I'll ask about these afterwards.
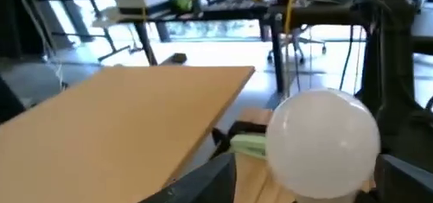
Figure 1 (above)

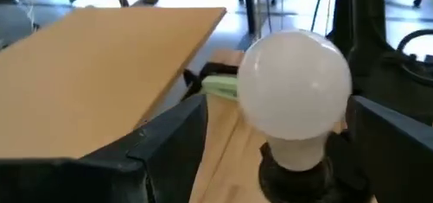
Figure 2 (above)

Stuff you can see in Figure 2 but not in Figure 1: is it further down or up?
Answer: down
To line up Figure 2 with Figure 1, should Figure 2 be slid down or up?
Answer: down
